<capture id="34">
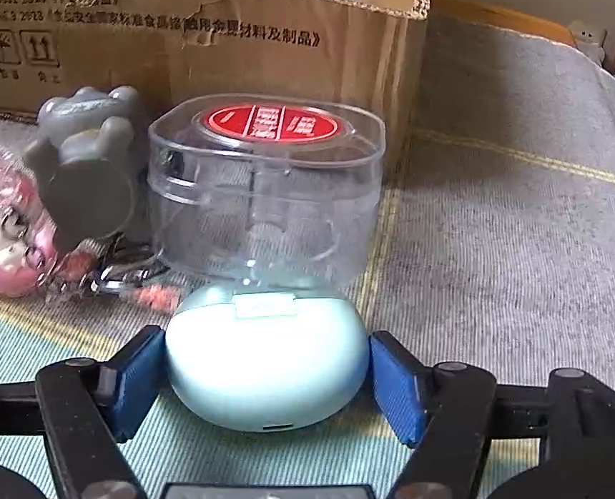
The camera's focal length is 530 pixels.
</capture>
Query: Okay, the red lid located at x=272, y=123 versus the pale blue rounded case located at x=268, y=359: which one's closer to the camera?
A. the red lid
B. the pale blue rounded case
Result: B.
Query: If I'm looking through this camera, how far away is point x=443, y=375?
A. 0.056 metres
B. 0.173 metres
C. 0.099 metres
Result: C.
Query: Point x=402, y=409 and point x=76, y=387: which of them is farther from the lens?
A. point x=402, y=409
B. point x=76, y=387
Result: A.
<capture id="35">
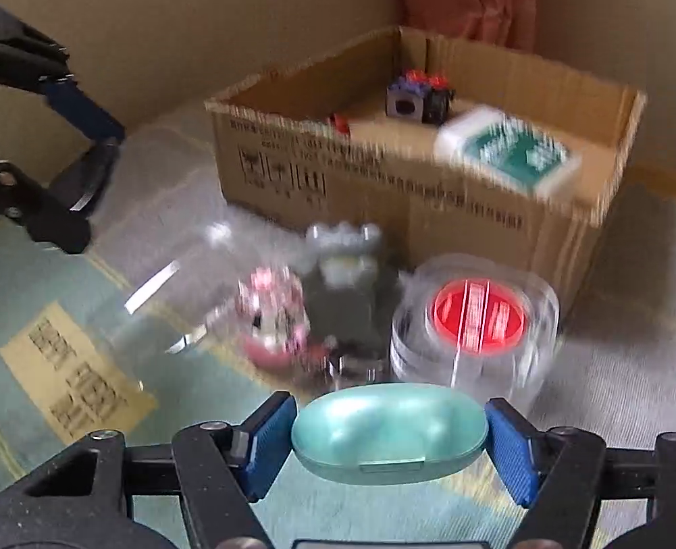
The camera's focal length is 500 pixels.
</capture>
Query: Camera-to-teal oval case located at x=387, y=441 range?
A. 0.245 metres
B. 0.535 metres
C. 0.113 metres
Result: C.
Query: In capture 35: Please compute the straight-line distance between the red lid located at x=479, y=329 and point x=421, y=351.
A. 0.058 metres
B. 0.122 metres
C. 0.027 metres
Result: C.
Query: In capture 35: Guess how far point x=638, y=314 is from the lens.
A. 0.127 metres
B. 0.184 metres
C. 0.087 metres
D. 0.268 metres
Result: D.
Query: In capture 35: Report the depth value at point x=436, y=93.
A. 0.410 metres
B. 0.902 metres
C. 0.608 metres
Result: A.
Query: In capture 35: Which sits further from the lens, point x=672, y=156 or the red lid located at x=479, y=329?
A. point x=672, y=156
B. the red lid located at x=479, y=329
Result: A.
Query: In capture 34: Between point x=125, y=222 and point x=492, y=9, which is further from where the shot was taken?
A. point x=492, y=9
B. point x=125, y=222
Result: A.
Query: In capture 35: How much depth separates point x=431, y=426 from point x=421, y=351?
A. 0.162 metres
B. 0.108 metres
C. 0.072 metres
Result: B.
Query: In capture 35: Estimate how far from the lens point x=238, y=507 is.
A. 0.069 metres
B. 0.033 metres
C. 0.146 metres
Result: A.
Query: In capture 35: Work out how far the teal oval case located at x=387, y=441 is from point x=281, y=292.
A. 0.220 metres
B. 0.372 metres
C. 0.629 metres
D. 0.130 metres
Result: D.
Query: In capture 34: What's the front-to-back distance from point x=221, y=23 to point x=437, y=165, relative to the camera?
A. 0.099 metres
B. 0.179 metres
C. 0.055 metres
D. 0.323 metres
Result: C.
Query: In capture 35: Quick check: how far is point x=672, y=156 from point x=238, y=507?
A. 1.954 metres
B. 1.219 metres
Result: B.
